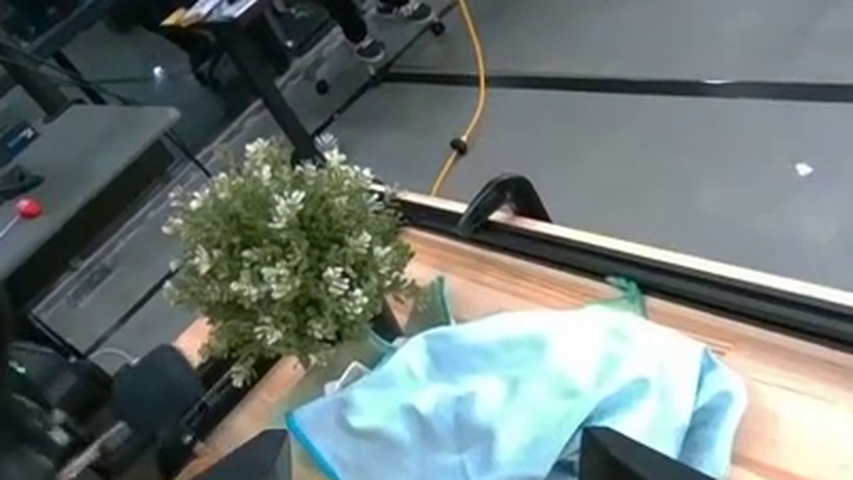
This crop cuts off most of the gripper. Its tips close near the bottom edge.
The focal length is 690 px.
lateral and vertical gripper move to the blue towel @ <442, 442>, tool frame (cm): right 3 / down 17
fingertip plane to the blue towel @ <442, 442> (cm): 32
